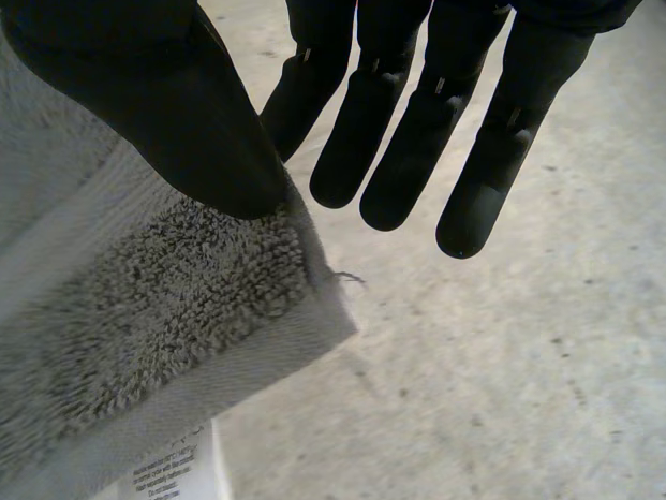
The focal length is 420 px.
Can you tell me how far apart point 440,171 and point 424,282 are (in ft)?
0.66

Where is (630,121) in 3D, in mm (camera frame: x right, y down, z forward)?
(607, -262, 853)

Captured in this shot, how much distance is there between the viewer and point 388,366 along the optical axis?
1.869 ft

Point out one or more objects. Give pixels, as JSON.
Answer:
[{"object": "label", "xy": [179, 478]}]

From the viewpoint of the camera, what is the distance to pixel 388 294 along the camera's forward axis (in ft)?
1.99

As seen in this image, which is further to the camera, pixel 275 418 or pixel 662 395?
pixel 662 395

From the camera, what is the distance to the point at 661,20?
1003mm

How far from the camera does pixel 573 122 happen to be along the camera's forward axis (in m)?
0.81

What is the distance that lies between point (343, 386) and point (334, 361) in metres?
0.03

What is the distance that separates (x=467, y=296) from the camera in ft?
2.07

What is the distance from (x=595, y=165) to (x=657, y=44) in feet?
1.46

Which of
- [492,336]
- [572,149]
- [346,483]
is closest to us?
[346,483]

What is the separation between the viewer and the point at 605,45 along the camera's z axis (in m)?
0.92

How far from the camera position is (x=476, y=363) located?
1.964 ft

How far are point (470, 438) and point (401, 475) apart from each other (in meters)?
0.11

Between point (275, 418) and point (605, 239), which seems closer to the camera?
point (275, 418)

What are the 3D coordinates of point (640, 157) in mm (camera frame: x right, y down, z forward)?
(608, -183, 826)

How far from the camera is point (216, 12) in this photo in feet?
2.28
